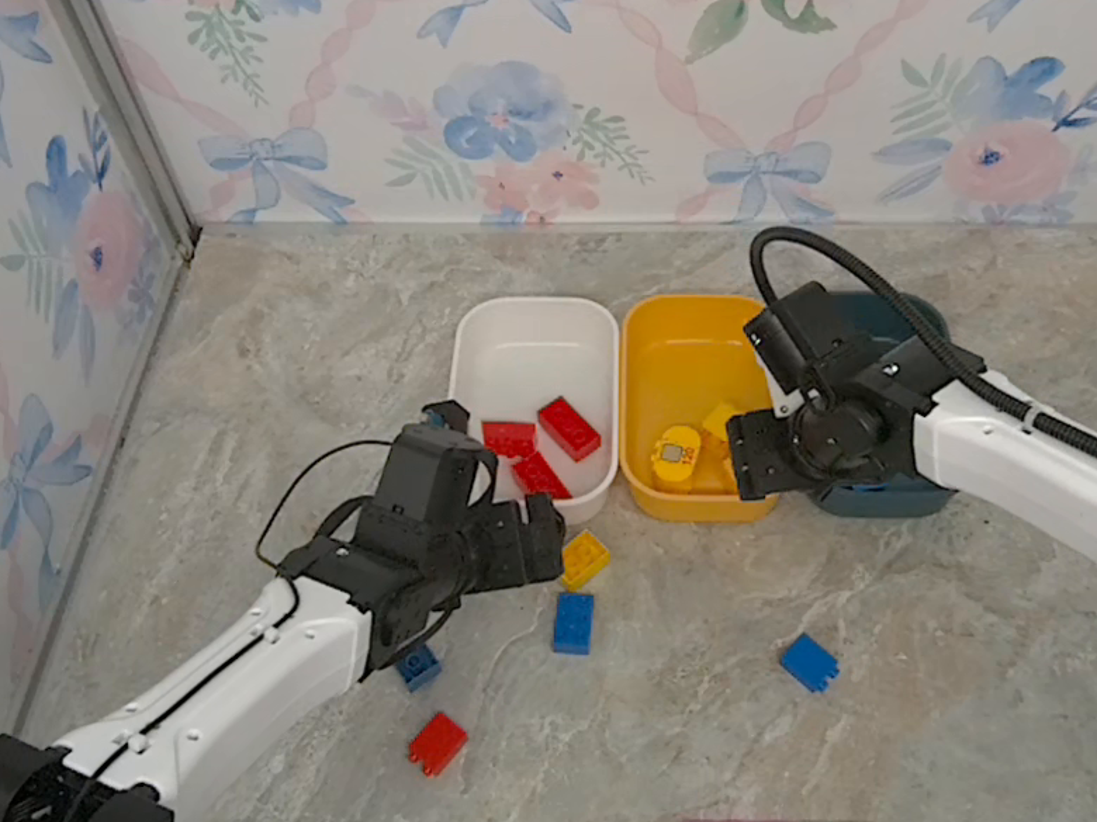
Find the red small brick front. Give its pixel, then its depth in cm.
(442, 738), 87.9 cm
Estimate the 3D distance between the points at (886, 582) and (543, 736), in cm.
33.7
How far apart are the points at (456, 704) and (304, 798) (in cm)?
13.6
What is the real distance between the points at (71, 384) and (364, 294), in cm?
30.7
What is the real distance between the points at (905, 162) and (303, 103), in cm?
67.1
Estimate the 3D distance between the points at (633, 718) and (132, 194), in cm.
79.6
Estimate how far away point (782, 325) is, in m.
0.717
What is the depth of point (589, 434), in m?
1.027
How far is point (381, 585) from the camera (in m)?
0.624
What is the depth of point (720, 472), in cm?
100.1
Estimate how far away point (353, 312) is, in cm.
115.4
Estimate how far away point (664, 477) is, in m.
0.996
